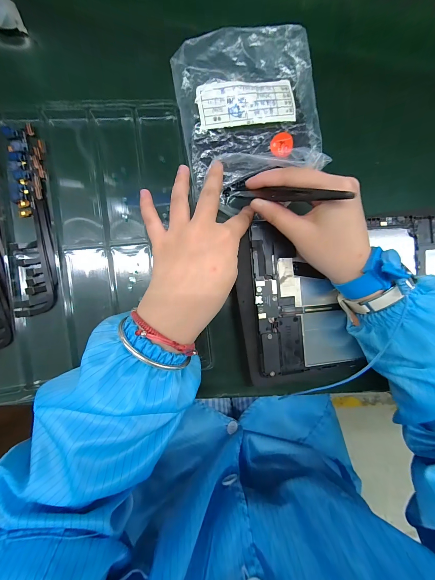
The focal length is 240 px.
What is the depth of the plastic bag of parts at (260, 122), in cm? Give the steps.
Edges: (227, 27), (254, 175)
Physical size ~ 14.8 cm
Size in pixels = sqrt((254 - 227)**2 + (175 - 27)**2) = 150 px
Distance from the camera = focal length * physical size / size in pixels = 240 * 14.8 / 150 = 23.7 cm
